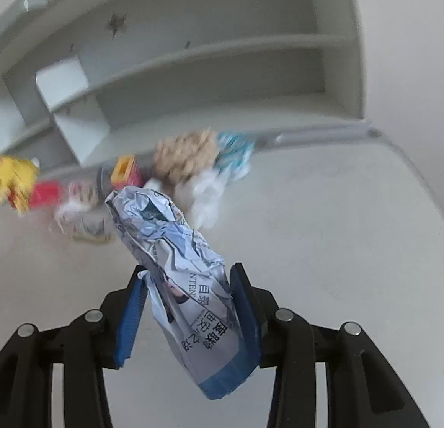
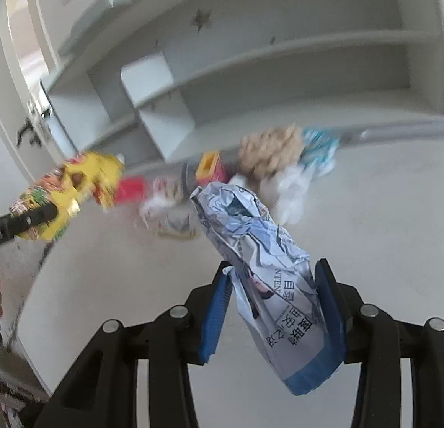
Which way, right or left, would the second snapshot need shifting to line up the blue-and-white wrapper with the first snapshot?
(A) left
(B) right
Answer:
(A) left
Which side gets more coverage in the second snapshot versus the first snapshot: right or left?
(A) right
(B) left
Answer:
(B) left
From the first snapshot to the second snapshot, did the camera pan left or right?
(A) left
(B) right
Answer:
(A) left
